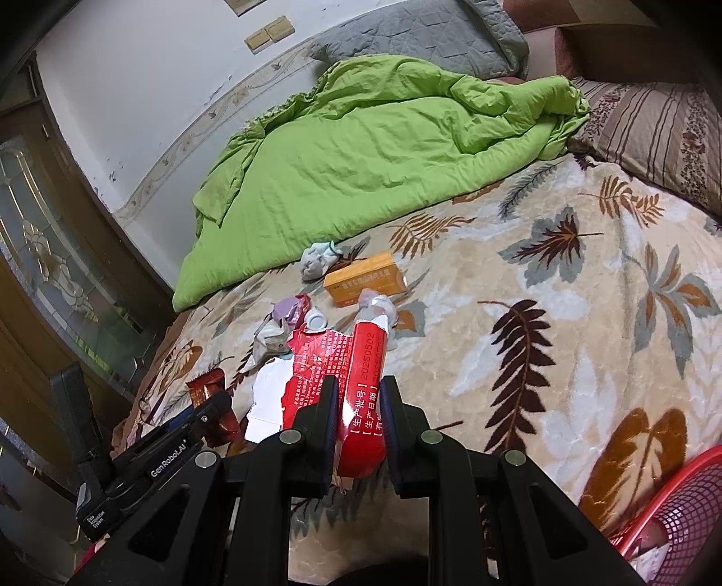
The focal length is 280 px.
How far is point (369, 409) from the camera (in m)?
0.11
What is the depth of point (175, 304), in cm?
78.4
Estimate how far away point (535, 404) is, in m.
0.17
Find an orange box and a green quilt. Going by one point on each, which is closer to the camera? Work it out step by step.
Orange box: at (377, 273), depth ≈ 34.8 cm
Green quilt: at (389, 137), depth ≈ 56.0 cm
Comparison: 34.8 < 56.0
Closer: orange box
